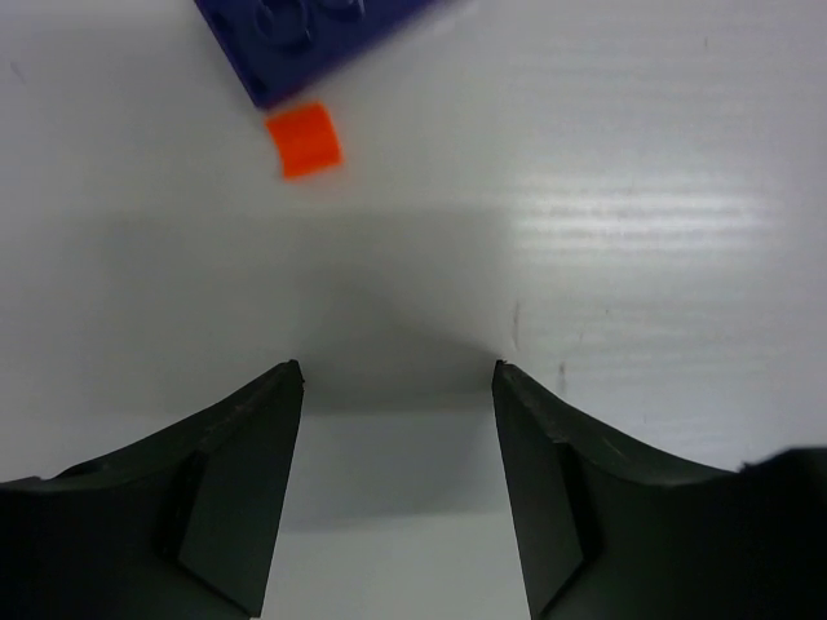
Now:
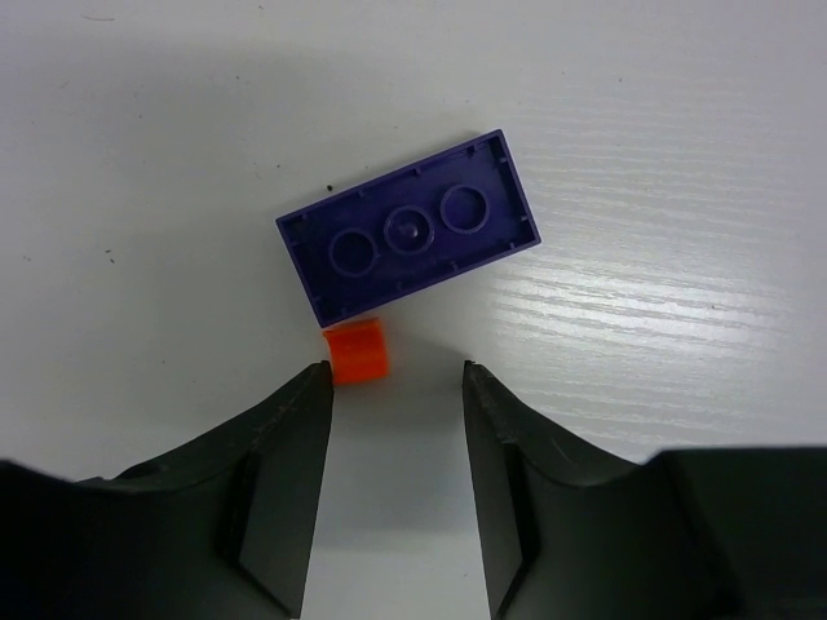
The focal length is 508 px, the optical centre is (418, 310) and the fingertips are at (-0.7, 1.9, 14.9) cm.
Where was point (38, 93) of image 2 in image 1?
out of view
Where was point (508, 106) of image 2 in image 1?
out of view
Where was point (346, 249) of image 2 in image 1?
[272, 16]
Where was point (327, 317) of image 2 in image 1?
[262, 93]
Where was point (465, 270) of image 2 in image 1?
[405, 27]
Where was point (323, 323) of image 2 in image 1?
[260, 104]
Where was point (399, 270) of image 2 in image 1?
[337, 38]
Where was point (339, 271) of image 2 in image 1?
[266, 40]
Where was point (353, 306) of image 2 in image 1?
[290, 84]
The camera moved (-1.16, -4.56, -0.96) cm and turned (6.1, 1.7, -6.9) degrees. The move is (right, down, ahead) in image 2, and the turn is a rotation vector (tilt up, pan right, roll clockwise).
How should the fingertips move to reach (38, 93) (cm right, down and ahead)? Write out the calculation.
Same point in image 1: out of view, so can't triangulate
Estimated depth ~ 13.8 cm
Right of the camera ~ -10.5 cm
Down from the camera ~ -6.0 cm
From the fingertips = (right, down, depth) - fingertips = (-10.5, -6.0, 13.8) - (-0.7, 1.9, 14.9) = (-9.8, -7.9, -1.1) cm
Between the fingers? no
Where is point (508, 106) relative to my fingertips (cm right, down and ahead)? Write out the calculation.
Same point in image 1: out of view, so can't triangulate
Estimated depth ~ 14.0 cm
Right of the camera = (x - centre x) * depth / focal length = (508 - 418) * 14.0 / 508 = 2.5 cm
Down from the camera = (y - centre y) * depth / focal length = (106 - 310) * 14.0 / 508 = -5.6 cm
From the fingertips = (right, down, depth) - fingertips = (2.5, -5.6, 14.0) - (-0.7, 1.9, 14.9) = (3.2, -7.5, -0.9) cm
Between the fingers? no
